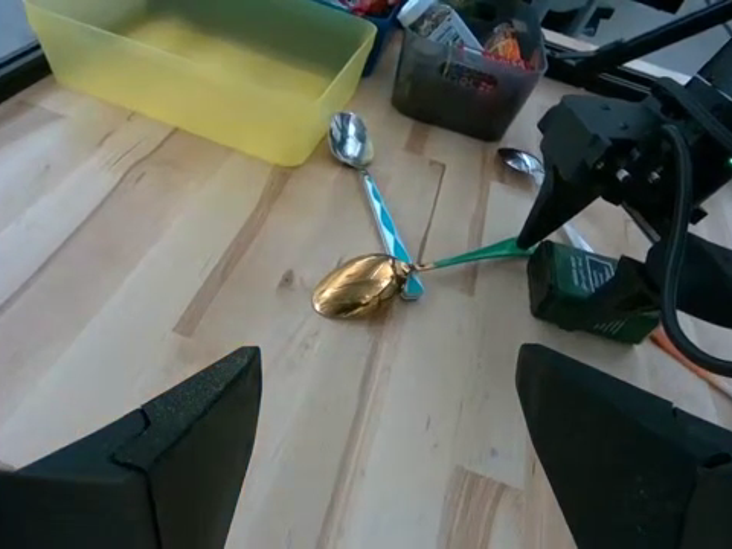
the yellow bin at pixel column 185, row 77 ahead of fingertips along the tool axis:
311 mm
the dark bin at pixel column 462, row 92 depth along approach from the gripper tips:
410 mm
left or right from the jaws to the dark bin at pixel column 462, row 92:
right
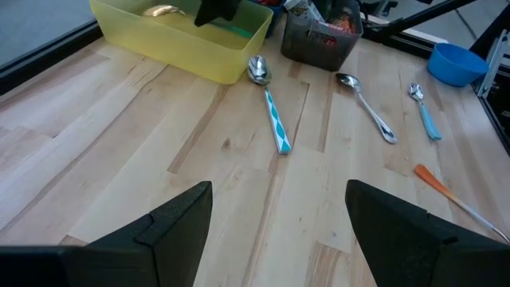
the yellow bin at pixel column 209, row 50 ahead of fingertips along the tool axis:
301 mm
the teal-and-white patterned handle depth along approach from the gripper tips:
236 mm
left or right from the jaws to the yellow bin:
left
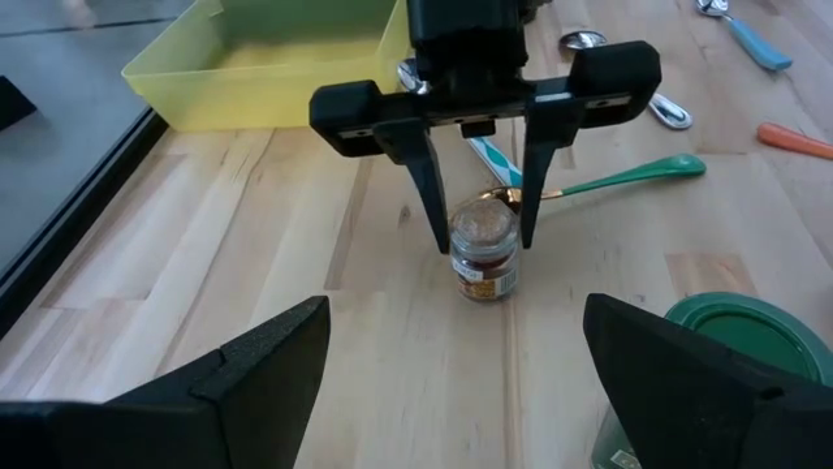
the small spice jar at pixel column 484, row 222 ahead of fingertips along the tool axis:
116 mm
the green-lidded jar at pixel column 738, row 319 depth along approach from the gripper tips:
11 mm
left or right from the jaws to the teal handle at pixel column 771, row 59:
right
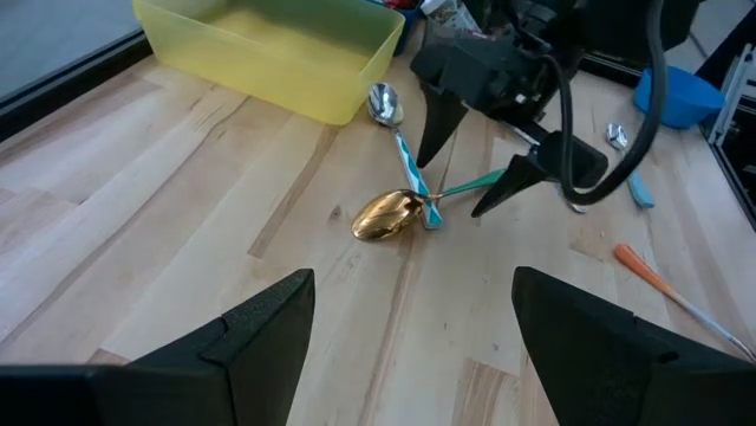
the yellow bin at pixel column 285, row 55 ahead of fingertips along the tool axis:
309 mm
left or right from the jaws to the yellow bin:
left
